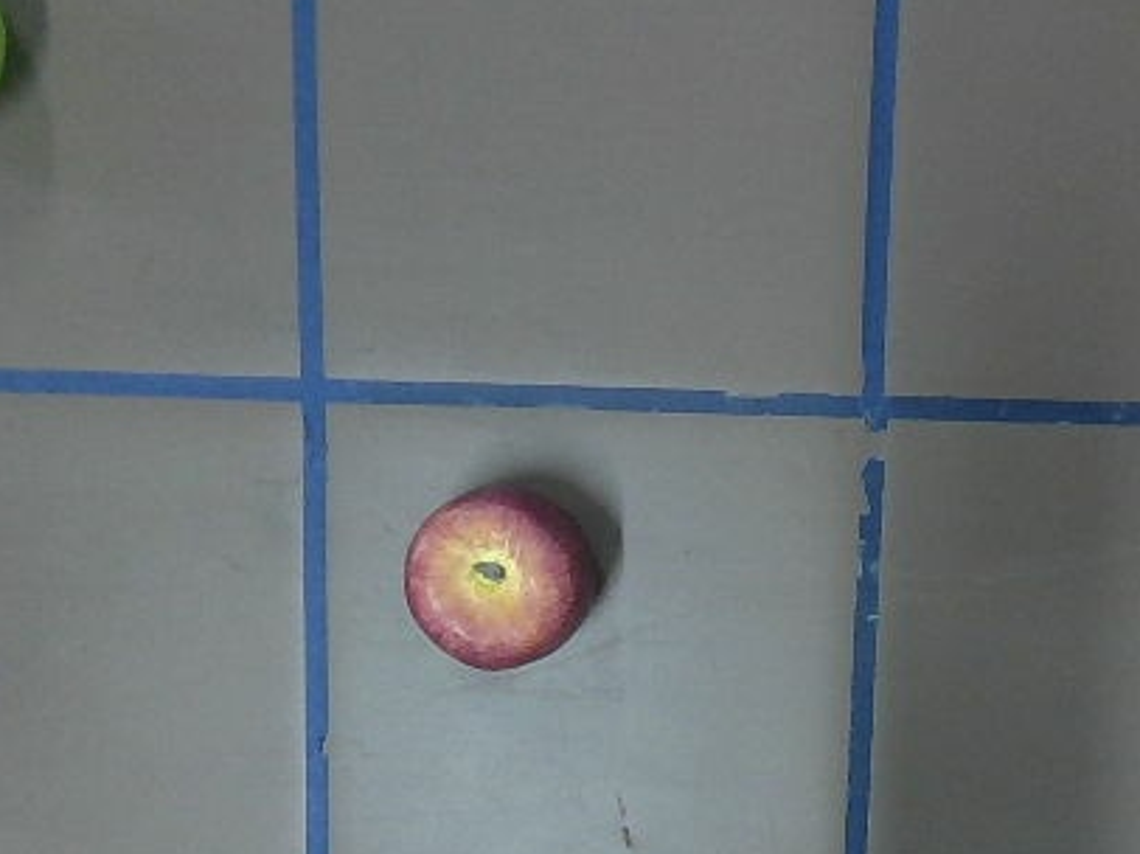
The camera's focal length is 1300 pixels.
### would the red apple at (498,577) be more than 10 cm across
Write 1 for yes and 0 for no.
0

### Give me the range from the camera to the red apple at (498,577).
50.1 cm

